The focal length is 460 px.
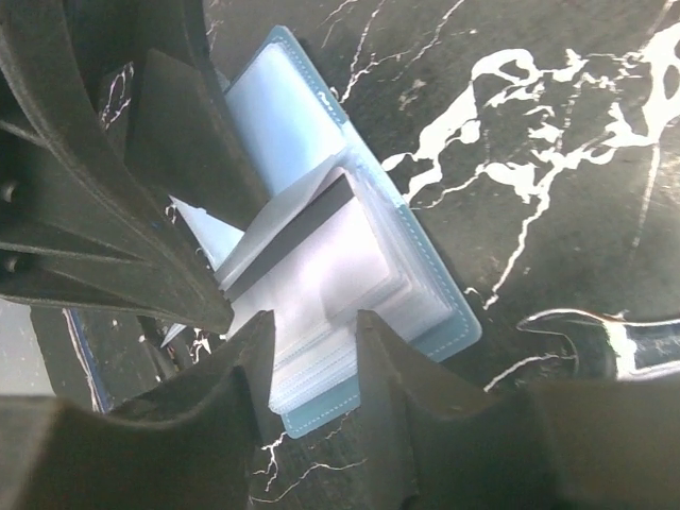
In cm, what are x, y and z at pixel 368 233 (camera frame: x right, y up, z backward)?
(1.0, 0.8, -16.5)

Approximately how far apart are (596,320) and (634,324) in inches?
0.41

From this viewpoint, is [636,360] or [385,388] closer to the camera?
[385,388]

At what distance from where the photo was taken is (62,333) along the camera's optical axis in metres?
0.324

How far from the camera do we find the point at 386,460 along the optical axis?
0.246 feet

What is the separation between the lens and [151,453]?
0.044 metres

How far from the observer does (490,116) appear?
16.7 cm

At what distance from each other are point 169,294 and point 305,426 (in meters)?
0.095

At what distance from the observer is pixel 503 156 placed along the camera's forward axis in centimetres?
16.5

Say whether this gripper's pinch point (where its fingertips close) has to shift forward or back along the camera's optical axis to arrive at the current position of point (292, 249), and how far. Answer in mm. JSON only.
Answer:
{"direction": "forward", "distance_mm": 34}

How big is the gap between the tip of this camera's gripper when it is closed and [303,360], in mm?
40

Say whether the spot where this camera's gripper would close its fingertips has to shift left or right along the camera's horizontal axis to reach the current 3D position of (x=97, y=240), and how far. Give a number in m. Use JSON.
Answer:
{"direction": "left", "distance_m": 0.062}

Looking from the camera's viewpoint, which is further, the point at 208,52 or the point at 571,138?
the point at 208,52

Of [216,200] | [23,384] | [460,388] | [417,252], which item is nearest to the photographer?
[460,388]

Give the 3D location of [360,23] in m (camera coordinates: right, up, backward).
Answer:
(0.008, 0.096, -0.192)

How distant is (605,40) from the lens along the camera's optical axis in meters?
0.148

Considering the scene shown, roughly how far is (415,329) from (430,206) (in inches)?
1.87

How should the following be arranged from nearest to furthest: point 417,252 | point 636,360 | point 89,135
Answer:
point 89,135, point 636,360, point 417,252

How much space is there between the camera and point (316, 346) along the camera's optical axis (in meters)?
0.177

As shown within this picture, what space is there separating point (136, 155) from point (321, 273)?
3.97 inches

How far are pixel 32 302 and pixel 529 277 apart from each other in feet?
0.550

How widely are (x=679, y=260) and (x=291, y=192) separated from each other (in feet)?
0.446

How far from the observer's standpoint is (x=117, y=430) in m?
0.038

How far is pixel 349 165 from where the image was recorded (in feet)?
0.600

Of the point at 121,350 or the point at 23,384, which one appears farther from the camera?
the point at 23,384

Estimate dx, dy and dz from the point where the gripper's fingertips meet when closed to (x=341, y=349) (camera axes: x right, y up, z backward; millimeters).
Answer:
(15, -16, -26)

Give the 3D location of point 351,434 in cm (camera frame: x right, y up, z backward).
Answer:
(0.5, -7.8, -20.0)
